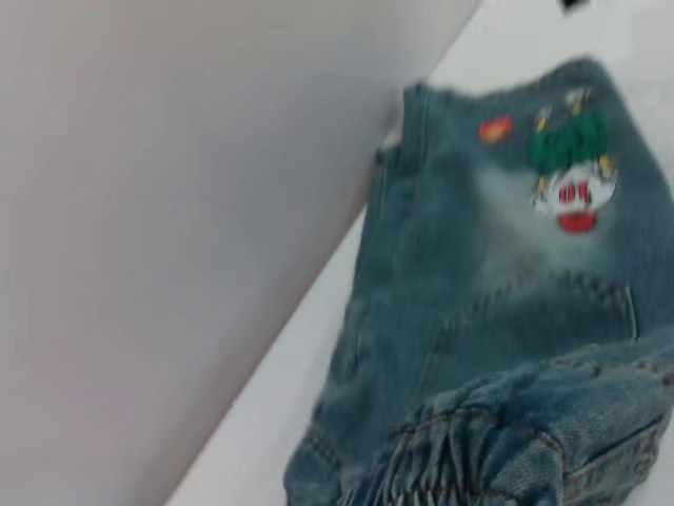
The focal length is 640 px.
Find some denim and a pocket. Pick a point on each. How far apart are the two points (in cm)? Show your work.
Denim: at (516, 252), depth: about 44.0 cm
Pocket: at (541, 315), depth: about 40.1 cm
Offset in the image plane: about 4.0 cm
Depth offset = 44.0 - 40.1 = 3.9 cm
Total distance = sqrt(offset in the image plane^2 + depth offset^2) = sqrt(4.0^2 + 3.9^2) = 5.6 cm
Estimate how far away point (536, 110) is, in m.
0.540
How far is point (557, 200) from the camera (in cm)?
46.4
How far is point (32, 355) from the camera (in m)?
0.322
